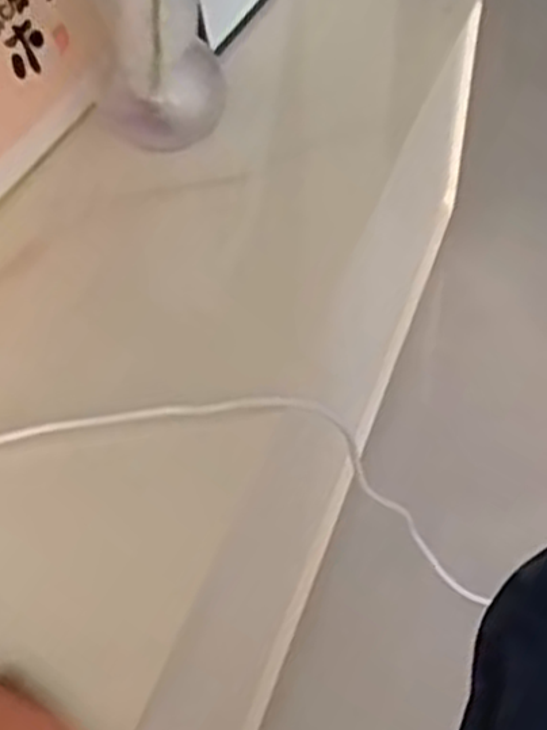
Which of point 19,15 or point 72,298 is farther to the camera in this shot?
point 72,298

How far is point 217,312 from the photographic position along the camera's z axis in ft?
3.690

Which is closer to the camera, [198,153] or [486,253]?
[198,153]

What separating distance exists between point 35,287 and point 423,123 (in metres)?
0.567

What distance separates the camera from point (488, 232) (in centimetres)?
136.1

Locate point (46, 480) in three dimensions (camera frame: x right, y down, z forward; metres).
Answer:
(-0.154, 0.080, 0.690)

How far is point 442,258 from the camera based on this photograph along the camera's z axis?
134.1 centimetres

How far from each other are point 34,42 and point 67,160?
103 mm

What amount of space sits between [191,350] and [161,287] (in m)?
0.082

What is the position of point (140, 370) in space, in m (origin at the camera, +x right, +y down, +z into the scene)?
(-0.143, 0.009, 1.107)

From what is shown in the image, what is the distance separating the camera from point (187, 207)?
105.3 cm

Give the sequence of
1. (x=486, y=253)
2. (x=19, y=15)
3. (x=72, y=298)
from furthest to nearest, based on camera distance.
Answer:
1. (x=486, y=253)
2. (x=72, y=298)
3. (x=19, y=15)

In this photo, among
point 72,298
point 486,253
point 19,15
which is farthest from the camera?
point 486,253

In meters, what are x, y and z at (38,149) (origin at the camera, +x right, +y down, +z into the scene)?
(-0.211, -0.191, 0.970)

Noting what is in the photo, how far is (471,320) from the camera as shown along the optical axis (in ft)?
4.392

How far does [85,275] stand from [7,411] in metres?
0.158

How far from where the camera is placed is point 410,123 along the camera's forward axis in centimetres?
134.3

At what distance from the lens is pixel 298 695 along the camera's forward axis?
3.258 feet

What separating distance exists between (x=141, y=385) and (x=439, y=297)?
437 millimetres

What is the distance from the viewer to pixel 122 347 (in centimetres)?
109.0

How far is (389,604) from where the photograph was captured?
1.001 meters

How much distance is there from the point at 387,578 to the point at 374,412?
255mm
